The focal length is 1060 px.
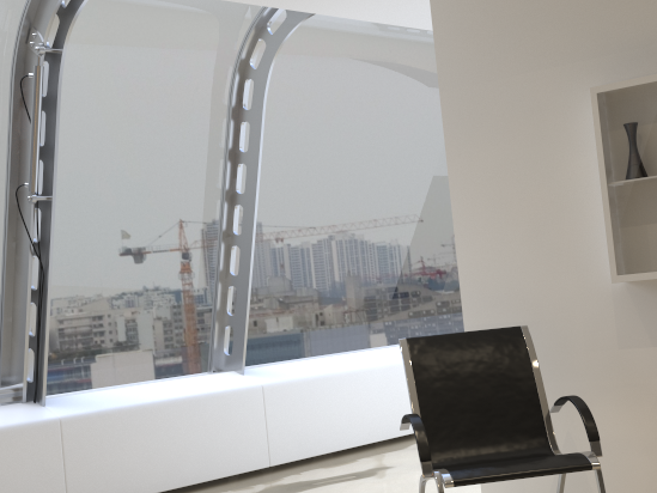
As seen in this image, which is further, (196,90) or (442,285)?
(442,285)

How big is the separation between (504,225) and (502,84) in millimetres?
720

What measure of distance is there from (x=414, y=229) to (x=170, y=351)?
8.22ft

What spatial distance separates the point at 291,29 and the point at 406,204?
2.29 meters

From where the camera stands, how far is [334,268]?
8.47 metres

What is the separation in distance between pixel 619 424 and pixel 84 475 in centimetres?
328

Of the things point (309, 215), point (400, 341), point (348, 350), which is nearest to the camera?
point (400, 341)

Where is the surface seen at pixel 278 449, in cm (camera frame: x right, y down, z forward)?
(-35, 143, 751)

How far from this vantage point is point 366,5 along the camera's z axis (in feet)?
20.8

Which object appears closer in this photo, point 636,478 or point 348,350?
point 636,478

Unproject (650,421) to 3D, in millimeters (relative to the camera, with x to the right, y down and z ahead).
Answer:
(1522, 829, 4964)

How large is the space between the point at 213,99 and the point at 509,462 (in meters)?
4.00

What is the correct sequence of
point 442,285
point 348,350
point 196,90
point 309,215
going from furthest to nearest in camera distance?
point 442,285 > point 348,350 > point 309,215 > point 196,90

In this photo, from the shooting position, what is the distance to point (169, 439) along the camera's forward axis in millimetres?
6941

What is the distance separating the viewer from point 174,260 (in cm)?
744

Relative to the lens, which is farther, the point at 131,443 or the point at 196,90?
the point at 196,90

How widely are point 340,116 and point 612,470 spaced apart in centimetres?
398

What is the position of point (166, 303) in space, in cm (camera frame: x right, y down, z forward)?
(-113, 40, 747)

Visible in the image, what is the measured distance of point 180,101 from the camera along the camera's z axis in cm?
724

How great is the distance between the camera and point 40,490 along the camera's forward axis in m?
6.33

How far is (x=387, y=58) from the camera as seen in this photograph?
8.27 m

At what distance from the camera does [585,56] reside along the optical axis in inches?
202

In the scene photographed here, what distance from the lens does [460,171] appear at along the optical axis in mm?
5533
